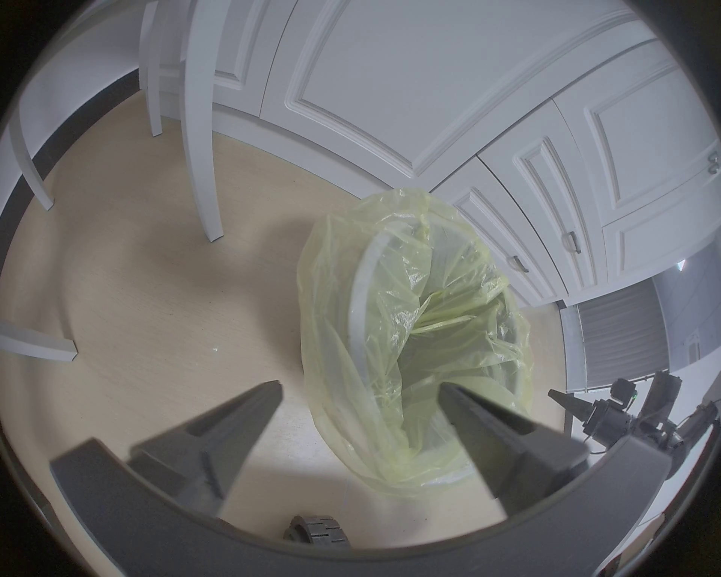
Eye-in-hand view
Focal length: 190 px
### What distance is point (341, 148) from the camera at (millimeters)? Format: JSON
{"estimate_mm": 348}

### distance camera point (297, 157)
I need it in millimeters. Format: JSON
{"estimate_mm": 387}

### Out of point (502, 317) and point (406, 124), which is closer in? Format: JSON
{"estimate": "point (502, 317)"}

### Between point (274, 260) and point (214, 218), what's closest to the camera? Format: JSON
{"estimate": "point (214, 218)"}

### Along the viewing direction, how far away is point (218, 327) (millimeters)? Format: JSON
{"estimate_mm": 251}

